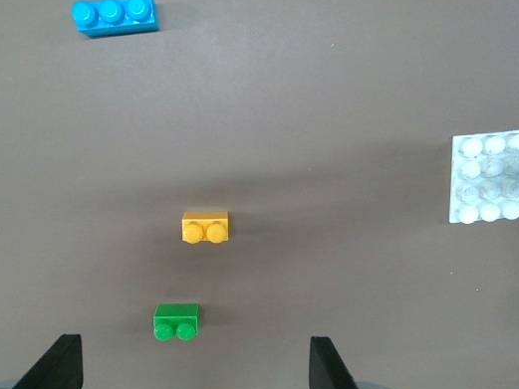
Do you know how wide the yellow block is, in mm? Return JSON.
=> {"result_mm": 40}
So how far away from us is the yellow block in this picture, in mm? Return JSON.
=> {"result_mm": 517}
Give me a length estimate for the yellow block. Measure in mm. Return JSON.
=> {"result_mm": 59}
